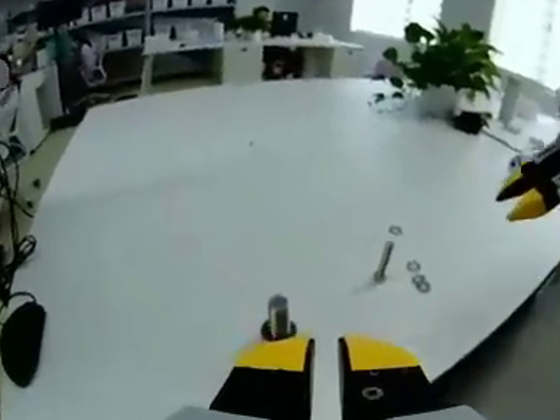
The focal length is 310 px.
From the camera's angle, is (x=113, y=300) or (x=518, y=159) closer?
(x=113, y=300)

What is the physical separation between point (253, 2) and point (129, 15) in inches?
87.01

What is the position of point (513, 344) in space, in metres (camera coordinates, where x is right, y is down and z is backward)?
(0.278, 0.170, -0.266)

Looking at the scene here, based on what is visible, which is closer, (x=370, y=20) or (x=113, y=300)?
(x=113, y=300)

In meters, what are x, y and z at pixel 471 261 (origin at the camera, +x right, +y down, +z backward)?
(0.278, 0.079, -0.382)

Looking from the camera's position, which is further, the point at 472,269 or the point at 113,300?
the point at 472,269

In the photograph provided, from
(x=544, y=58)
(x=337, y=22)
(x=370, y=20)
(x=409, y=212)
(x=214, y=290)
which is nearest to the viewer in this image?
(x=214, y=290)

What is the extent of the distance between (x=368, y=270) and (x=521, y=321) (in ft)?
0.755

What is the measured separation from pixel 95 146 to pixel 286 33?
3.673 meters

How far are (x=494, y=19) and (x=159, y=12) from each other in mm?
4950

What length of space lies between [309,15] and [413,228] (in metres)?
5.512

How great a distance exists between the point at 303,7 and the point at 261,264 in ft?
19.036

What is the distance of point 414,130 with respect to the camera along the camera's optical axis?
2.666 feet

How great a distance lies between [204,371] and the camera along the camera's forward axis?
268 mm

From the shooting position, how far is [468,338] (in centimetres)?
28.1

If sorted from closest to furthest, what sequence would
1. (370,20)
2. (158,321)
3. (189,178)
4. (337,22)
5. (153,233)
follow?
(158,321) → (153,233) → (189,178) → (370,20) → (337,22)

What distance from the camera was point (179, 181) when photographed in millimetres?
554

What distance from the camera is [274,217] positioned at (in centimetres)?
47.2

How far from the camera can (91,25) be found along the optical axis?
12.469ft

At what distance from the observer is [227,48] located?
9.127 feet

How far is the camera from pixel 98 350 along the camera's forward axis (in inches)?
10.70

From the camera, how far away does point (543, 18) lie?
140.6cm

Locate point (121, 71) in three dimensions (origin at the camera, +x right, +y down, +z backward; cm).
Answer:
(-280.3, -232.0, -437.6)
